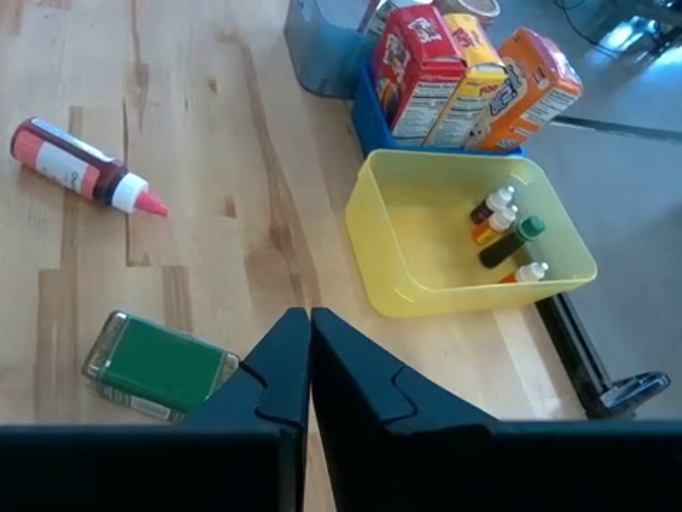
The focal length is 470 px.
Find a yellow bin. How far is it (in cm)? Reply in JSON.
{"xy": [421, 189], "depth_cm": 42.2}
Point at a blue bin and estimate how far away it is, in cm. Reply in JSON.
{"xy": [370, 123], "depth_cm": 43.5}
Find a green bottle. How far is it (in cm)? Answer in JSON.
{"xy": [496, 253], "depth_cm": 41.7}
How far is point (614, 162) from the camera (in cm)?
174.1
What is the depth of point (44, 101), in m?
0.384
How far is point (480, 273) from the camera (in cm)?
42.5
